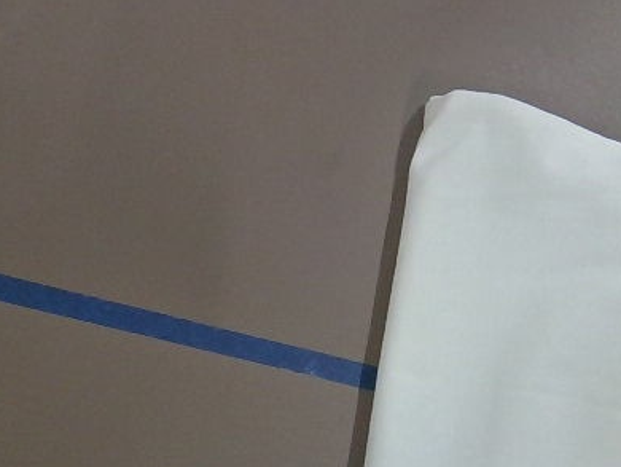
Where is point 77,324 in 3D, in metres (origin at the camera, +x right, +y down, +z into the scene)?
(-0.091, 0.035, 0.288)

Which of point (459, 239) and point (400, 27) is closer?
point (459, 239)

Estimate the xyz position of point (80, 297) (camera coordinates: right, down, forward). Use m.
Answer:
(-0.091, 0.025, 0.291)

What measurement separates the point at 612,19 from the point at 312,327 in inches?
8.72

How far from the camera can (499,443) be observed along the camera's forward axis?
306 millimetres

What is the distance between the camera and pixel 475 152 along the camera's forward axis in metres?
0.337

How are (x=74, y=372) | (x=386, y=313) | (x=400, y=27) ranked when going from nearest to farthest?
(x=74, y=372), (x=386, y=313), (x=400, y=27)

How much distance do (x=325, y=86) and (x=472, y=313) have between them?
0.391 ft

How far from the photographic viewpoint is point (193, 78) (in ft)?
1.059

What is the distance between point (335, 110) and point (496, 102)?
0.076 meters

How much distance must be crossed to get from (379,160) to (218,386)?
121 mm

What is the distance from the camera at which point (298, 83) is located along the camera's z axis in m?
0.332

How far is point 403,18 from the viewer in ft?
1.154

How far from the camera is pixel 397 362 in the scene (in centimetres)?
30.5

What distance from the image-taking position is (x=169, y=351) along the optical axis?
0.292m

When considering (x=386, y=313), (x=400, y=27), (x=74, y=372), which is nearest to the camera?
(x=74, y=372)

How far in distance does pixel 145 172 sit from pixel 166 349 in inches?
2.91

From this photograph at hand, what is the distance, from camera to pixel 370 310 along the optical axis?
31.4cm

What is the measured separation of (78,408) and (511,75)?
24.5 cm

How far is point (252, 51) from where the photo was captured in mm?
331

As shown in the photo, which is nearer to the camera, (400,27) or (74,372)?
(74,372)

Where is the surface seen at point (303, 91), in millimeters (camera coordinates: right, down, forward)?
(-3, -64, 332)

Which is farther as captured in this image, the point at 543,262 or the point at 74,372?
the point at 543,262
